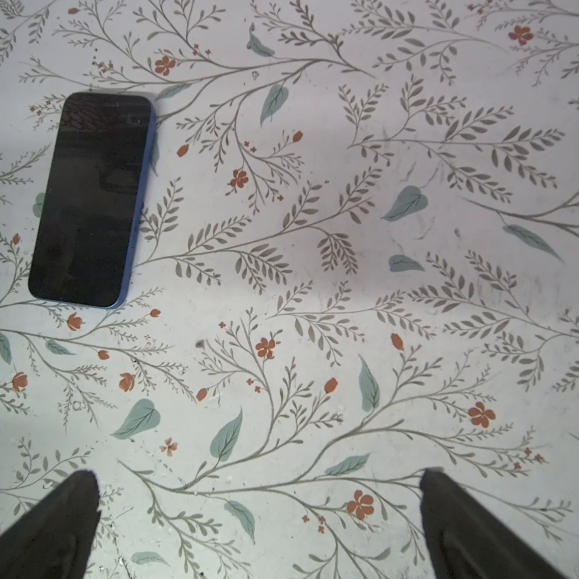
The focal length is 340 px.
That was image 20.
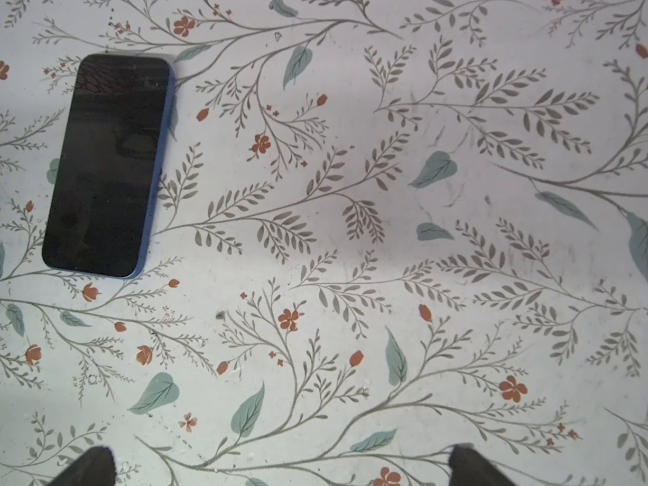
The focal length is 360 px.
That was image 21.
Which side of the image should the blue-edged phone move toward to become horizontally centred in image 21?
right
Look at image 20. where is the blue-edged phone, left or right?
left
